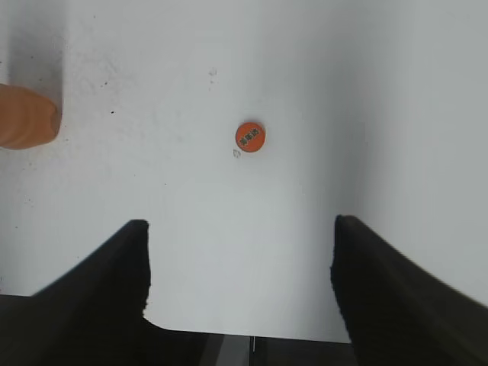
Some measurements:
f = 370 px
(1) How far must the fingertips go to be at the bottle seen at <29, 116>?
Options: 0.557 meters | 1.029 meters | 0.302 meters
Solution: 0.302 meters
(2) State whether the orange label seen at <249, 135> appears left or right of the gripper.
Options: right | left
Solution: right
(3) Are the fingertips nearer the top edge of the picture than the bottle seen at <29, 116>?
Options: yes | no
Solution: no
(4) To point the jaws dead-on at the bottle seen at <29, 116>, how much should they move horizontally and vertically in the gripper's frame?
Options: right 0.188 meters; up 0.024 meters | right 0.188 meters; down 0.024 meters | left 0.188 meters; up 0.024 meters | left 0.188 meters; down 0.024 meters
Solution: left 0.188 meters; down 0.024 meters
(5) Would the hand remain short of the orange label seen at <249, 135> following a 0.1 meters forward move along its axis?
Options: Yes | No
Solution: Yes
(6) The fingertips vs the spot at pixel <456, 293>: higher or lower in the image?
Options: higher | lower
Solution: higher
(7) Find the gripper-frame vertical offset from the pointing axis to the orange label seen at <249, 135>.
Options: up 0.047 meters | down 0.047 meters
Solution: down 0.047 meters
